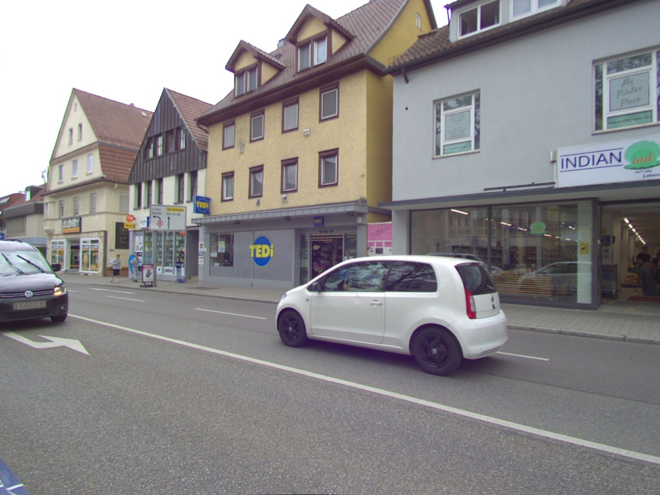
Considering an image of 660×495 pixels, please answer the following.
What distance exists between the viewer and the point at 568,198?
1184cm

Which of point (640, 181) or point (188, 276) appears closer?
point (640, 181)

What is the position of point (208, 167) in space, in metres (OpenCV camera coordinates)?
(-6.68, -4.25, 22.18)

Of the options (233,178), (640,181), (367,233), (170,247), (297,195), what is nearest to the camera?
(640,181)

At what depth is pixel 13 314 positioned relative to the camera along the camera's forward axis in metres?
8.11

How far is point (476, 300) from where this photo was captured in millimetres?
4789

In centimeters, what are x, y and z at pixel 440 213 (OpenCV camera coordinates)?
(435, -134, 1657)

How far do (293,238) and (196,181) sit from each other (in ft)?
30.0

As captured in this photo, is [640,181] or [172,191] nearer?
[640,181]

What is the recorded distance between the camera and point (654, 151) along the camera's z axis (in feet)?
32.2

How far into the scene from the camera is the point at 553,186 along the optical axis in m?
11.8

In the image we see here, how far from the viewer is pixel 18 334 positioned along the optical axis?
726cm

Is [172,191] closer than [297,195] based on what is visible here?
No

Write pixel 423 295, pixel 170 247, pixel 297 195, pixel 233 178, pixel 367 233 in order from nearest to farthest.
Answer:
pixel 423 295
pixel 367 233
pixel 297 195
pixel 233 178
pixel 170 247

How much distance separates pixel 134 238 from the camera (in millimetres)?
27180

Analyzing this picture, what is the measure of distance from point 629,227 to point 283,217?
59.8 ft

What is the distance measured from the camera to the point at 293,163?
716 inches

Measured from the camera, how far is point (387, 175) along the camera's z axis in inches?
670

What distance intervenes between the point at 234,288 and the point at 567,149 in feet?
46.3

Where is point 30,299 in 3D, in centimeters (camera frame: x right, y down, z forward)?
(-639, 108, 846)

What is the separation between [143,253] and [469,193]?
69.8ft

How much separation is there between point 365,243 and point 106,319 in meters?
9.35

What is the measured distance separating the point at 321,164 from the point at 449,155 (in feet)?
18.3
